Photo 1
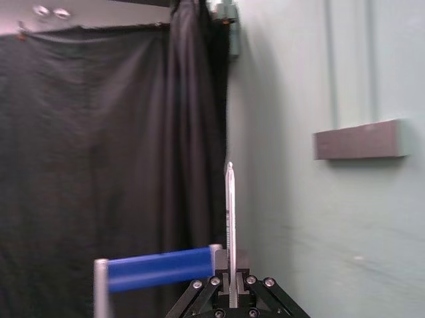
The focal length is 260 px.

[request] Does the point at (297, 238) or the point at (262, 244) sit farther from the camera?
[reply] point at (262, 244)
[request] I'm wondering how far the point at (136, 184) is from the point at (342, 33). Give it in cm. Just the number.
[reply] 103.3
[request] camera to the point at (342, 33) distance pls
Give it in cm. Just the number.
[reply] 74.9
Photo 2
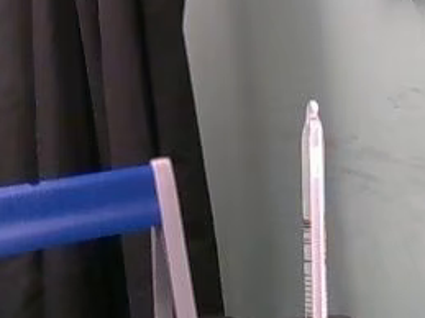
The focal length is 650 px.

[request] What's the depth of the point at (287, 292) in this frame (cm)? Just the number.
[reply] 139.6
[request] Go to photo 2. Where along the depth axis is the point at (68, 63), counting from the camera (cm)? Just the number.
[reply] 121.8
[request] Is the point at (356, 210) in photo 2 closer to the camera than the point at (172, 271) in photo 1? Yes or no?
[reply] No.
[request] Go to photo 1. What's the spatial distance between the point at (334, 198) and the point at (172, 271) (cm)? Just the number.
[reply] 53.7
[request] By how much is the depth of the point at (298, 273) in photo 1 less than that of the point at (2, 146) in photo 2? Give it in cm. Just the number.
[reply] 30.8
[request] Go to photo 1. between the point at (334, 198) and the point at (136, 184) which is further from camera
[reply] point at (136, 184)
